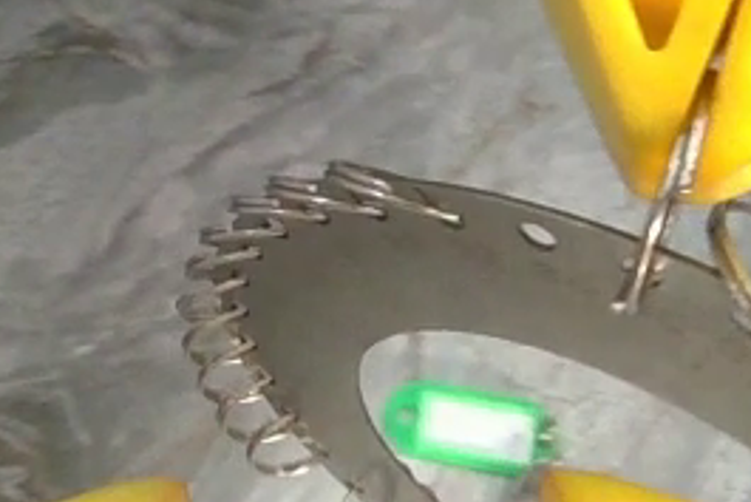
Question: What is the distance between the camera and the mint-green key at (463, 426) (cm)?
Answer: about 31.0 centimeters

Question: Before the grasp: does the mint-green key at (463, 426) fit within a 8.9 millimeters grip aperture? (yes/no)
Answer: no

